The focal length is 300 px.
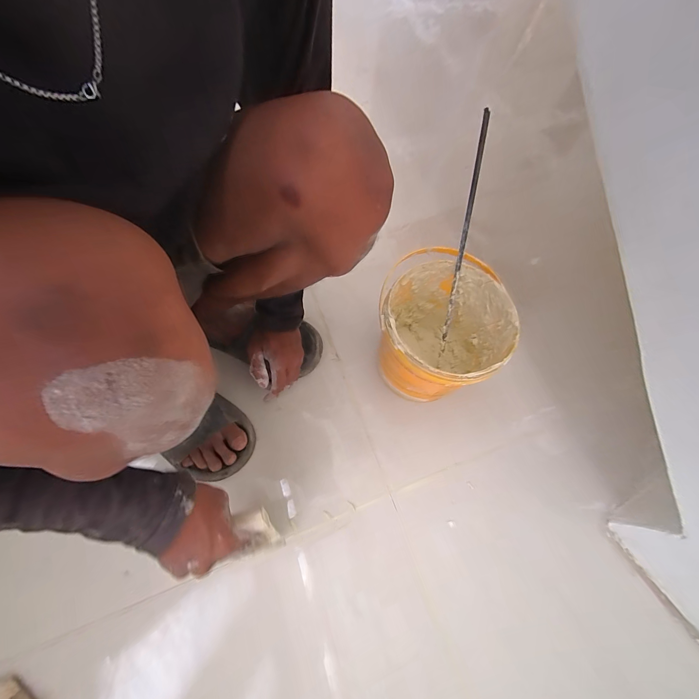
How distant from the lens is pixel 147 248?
13.7cm

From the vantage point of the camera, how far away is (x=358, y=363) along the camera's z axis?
22.92 inches

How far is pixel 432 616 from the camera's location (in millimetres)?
410

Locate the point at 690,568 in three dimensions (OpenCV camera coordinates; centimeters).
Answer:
(46.9, 30.2, 41.0)

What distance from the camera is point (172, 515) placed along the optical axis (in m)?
0.300

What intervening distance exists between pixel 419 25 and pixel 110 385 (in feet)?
5.141

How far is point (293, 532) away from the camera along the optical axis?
0.456 metres

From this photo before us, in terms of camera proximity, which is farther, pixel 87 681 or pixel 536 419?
pixel 87 681

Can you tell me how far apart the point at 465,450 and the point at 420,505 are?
0.123 m

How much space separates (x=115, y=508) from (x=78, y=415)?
0.235 metres

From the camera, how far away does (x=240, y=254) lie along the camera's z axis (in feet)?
0.903

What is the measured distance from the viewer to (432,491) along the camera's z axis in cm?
49.8

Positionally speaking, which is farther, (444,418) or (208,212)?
(444,418)

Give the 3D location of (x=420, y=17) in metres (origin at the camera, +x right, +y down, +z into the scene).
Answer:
(0.256, -1.201, 1.081)

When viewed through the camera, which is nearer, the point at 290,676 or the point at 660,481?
the point at 660,481

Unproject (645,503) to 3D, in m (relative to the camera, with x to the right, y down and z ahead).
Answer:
(0.412, 0.215, 0.416)

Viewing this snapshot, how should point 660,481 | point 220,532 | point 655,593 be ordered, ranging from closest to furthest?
point 220,532 < point 660,481 < point 655,593

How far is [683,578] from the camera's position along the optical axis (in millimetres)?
421

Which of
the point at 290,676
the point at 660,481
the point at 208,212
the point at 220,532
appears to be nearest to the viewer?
the point at 208,212

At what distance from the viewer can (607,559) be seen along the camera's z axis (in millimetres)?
457

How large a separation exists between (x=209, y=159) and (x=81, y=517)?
1.045 ft

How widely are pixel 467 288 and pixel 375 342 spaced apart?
0.205m

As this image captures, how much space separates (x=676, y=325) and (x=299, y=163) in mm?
340
